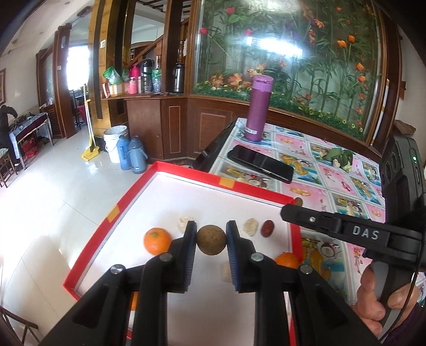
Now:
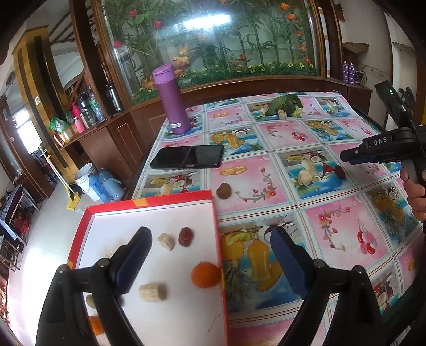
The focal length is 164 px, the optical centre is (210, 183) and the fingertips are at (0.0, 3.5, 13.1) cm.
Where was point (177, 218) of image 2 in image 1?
[255, 211]
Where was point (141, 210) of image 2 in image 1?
[220, 190]
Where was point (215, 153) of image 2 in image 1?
[289, 172]
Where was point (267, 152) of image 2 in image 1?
[324, 188]
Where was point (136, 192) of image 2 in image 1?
[213, 172]
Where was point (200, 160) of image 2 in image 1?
[275, 171]
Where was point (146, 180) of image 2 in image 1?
[222, 165]
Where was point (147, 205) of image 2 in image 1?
[230, 188]
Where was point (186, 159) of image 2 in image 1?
[263, 165]
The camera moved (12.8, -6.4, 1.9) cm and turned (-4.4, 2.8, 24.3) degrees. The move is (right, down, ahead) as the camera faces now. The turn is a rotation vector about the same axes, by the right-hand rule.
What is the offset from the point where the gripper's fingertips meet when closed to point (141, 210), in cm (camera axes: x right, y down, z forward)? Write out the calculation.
In image 1: (220, 190)
Lens distortion: too large to triangulate
Depth by eye ≈ 27.3 cm
Right of the camera ≈ -12.4 cm
Down from the camera ≈ 4.8 cm
Offset = (right, down, depth) - fingertips = (-12.4, 4.8, 27.3) - (0.0, 3.5, 13.1) = (-12.4, 1.3, 14.2) cm
If I closed now, would that point be between the fingertips? no
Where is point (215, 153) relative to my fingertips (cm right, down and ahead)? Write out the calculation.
In image 1: (289, 172)
Lens distortion: too large to triangulate
Depth by eye ≈ 35.8 cm
Right of the camera = (x - centre x) · depth / focal length = (215 - 210) · 35.8 / 164 = 1.1 cm
Down from the camera = (y - centre y) · depth / focal length = (153 - 183) · 35.8 / 164 = -6.5 cm
Offset = (right, down, depth) - fingertips = (1.1, -6.5, 35.8) - (0.0, 3.5, 13.1) = (1.1, -10.0, 22.7) cm
If I closed now, would that point be between the fingertips? no
